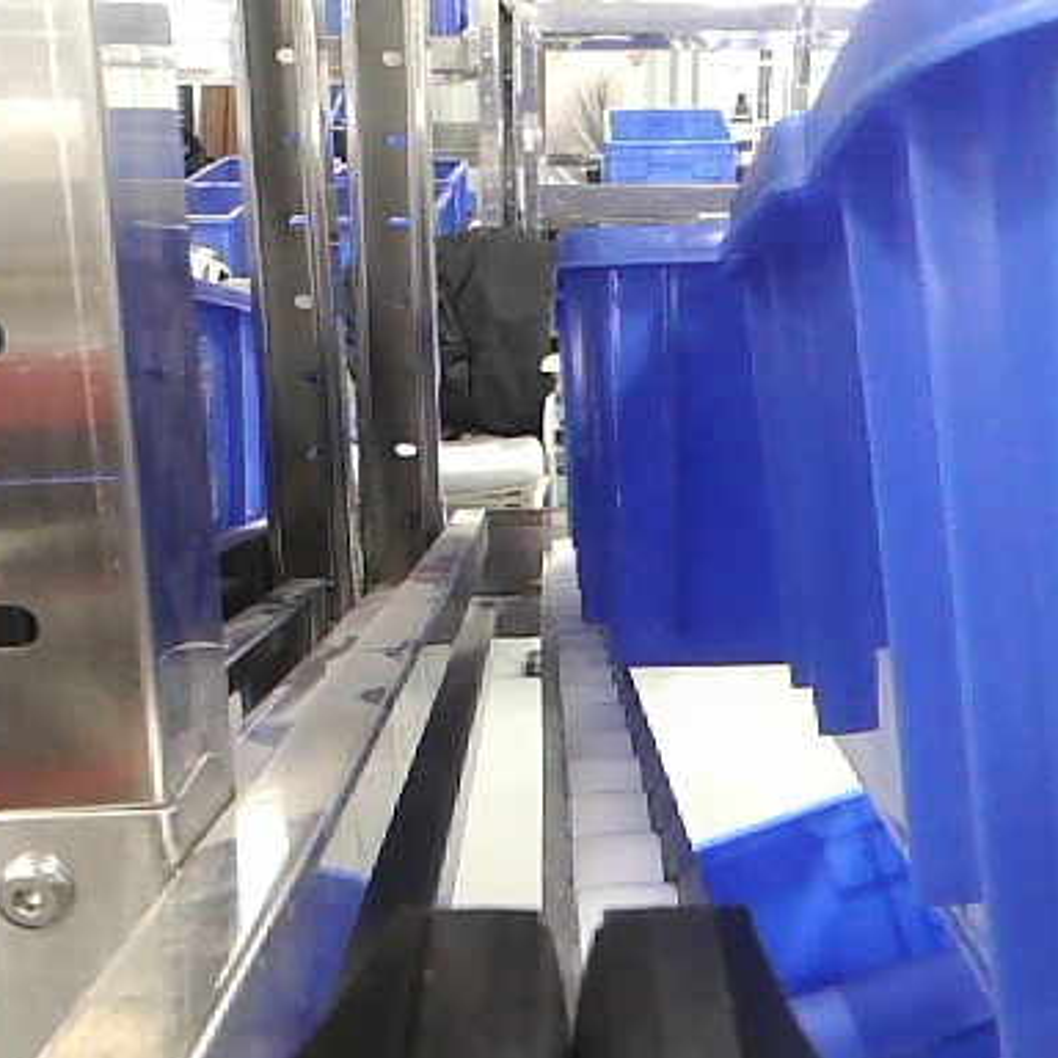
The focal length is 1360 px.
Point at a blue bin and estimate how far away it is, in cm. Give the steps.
Pixel: (670, 516)
Edges: (636, 227), (687, 662)
Span in the image = √((687 − 636)² + (662 − 227)²) = 438 px
Actual span ≈ 17.1 cm
Depth = focal length × actual span / span in the image = 1360 × 17.1 / 438 = 53.1 cm
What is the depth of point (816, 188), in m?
0.258
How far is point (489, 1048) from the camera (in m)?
0.089
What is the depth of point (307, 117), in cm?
83.6
